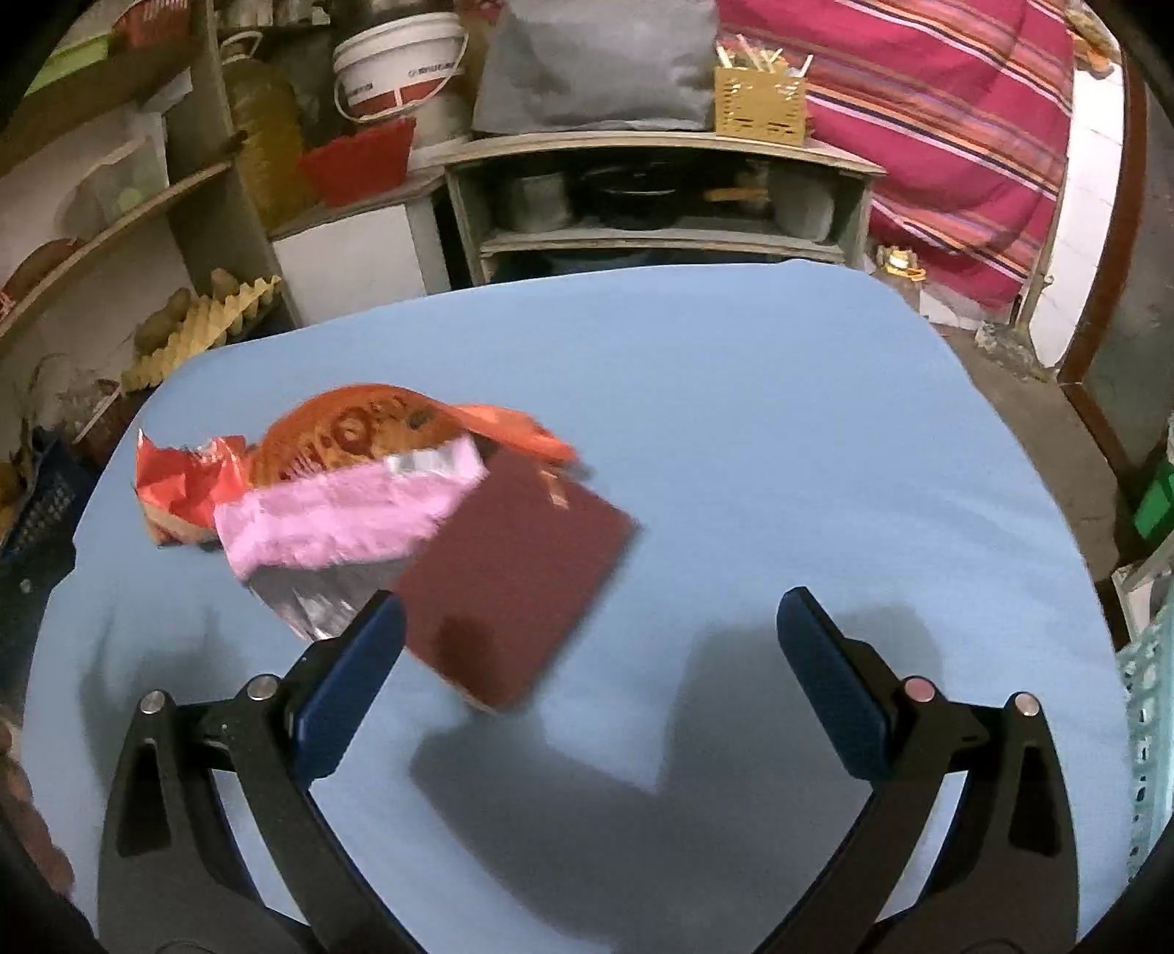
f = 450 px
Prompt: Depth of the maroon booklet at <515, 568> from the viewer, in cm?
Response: 14.5 cm.

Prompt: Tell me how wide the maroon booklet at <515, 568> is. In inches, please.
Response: 2.2 in.

